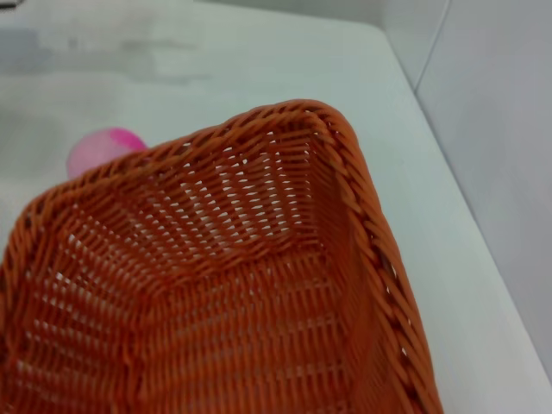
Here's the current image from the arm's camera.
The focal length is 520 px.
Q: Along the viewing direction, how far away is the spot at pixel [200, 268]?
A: 41.5 cm.
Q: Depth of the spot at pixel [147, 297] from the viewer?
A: 40.1 cm.
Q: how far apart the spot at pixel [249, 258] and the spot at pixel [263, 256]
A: 1.1 cm.
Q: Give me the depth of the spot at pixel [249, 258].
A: 42.1 cm.
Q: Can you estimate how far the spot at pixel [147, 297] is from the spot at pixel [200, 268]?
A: 4.5 cm.
